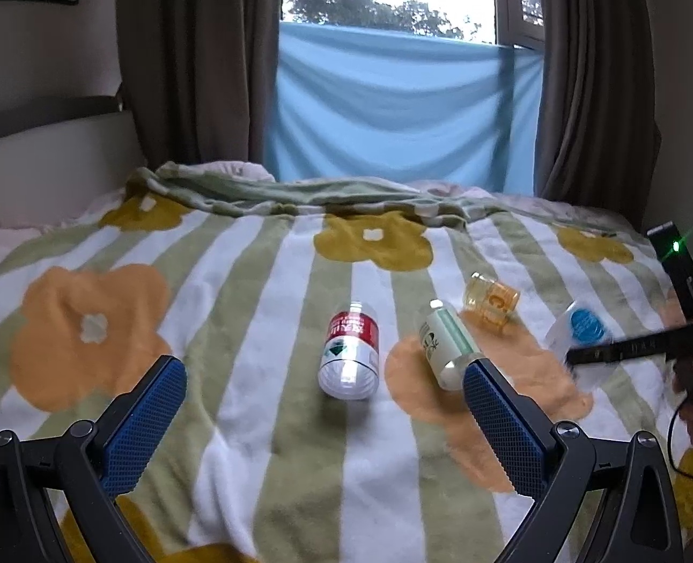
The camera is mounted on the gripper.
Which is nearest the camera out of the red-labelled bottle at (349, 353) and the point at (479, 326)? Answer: the red-labelled bottle at (349, 353)
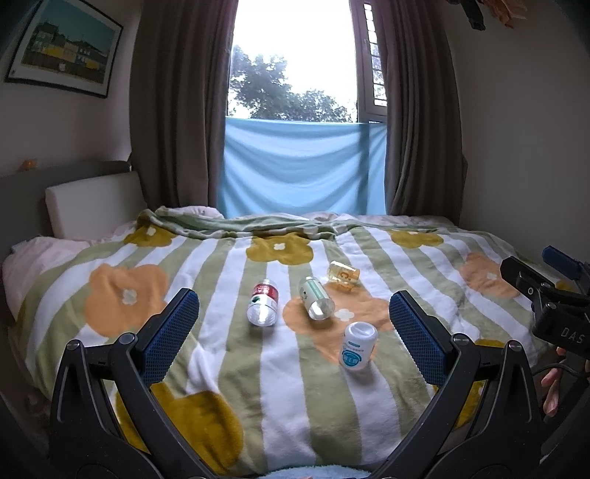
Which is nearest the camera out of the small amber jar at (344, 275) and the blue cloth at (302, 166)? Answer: the small amber jar
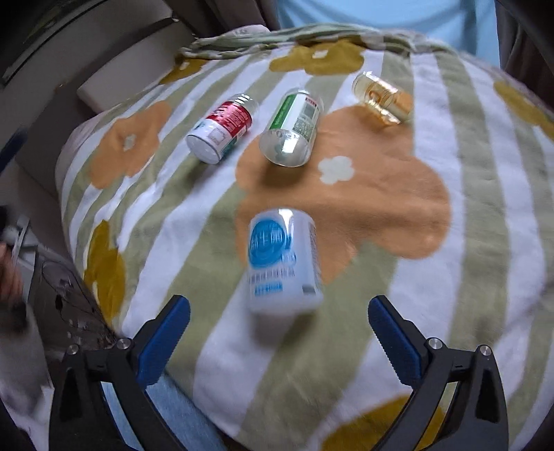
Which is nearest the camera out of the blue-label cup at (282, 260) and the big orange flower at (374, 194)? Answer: the blue-label cup
